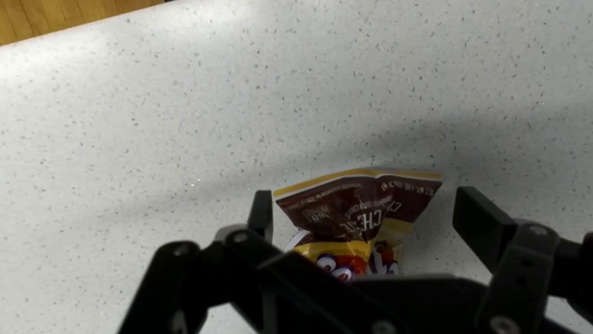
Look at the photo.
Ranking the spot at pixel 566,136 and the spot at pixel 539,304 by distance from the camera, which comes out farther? The spot at pixel 566,136
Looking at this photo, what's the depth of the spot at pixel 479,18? Roughly 24.0 centimetres
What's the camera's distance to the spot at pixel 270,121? Roughly 26.3 centimetres
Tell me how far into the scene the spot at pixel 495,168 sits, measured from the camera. Roughly 26.7 centimetres
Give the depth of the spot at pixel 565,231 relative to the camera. Roughly 27.8 centimetres
